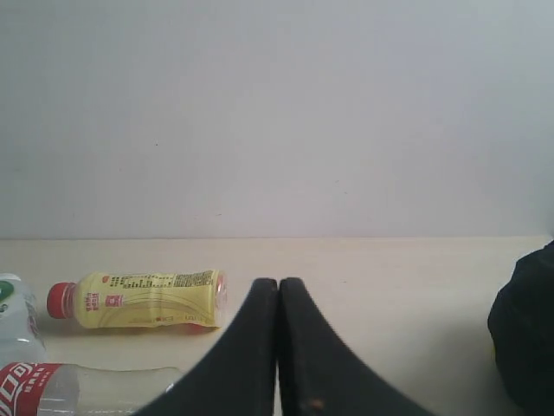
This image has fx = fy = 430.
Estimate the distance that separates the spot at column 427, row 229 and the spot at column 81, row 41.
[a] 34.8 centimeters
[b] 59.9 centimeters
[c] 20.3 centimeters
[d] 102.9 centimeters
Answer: b
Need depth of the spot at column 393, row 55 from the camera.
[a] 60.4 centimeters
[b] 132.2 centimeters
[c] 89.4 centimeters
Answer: a
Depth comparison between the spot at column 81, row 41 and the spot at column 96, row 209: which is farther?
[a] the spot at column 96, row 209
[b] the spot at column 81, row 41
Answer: a
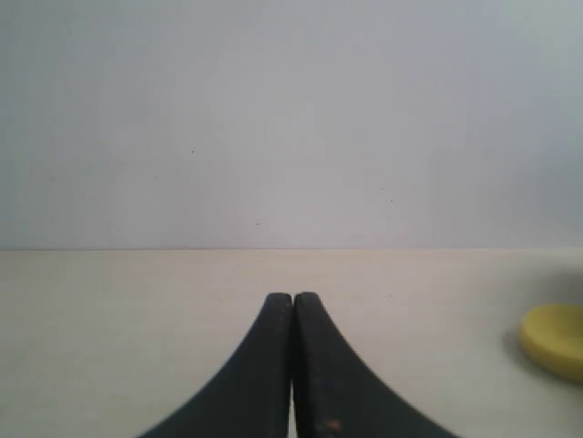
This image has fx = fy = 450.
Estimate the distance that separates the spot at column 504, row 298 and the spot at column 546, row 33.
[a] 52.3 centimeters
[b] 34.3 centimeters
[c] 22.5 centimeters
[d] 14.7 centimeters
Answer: b
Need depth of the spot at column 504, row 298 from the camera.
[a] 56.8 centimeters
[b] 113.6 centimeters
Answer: a
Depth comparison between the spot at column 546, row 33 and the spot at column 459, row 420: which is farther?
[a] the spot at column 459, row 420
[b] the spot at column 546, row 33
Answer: b
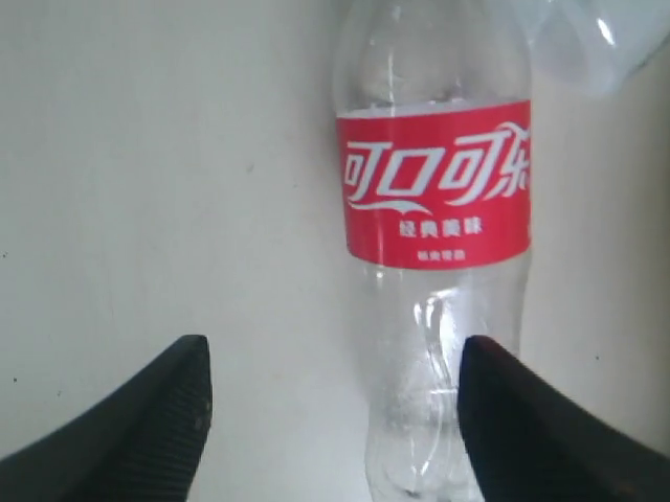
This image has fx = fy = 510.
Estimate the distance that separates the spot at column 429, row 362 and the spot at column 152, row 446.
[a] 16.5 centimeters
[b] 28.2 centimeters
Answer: a
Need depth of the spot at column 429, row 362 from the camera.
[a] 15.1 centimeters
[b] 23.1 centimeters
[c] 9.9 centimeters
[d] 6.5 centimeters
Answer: b
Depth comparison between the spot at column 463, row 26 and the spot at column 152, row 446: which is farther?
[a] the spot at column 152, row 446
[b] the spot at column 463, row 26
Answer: b
